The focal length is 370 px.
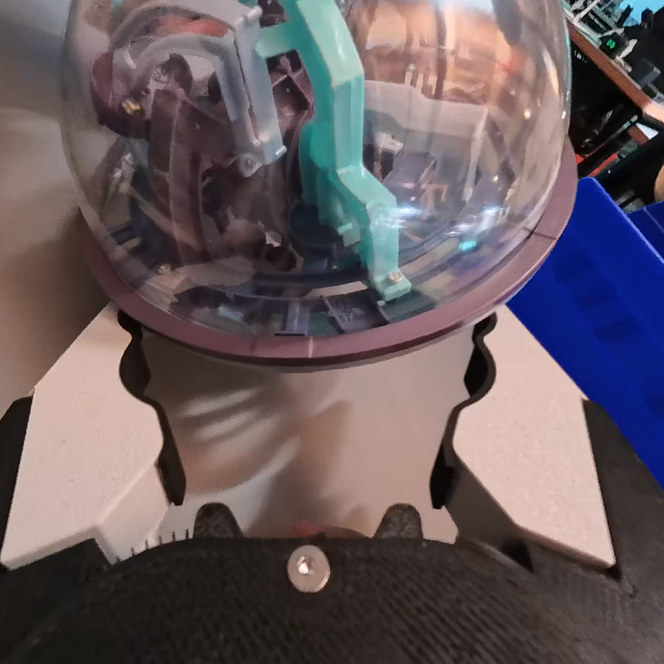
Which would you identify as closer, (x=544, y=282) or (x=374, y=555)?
(x=374, y=555)

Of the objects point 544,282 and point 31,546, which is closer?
point 31,546

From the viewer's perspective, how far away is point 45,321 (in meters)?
0.135

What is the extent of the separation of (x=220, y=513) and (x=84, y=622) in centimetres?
2.0

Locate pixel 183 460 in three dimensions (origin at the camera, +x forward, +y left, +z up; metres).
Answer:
(0.139, 0.057, -0.049)

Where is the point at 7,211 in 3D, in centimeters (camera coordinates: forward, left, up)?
(14.4, 13.9, 5.2)

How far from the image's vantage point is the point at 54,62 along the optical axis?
0.621 feet

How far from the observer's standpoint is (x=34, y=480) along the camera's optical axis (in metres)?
0.062

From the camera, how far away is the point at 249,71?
2.82 inches

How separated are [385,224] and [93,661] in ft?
0.265

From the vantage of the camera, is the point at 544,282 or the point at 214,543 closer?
the point at 214,543

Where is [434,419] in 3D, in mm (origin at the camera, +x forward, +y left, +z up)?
(215, -58, -48)

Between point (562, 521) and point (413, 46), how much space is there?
9.4cm

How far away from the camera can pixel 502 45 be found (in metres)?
0.084

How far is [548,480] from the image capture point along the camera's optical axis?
6.9 cm

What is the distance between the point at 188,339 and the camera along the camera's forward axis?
0.091m

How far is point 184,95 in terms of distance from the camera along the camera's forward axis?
0.254 feet

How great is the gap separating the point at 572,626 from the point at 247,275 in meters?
0.081

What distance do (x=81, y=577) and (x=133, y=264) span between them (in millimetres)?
71

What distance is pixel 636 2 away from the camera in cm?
434.2

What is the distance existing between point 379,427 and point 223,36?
170 mm
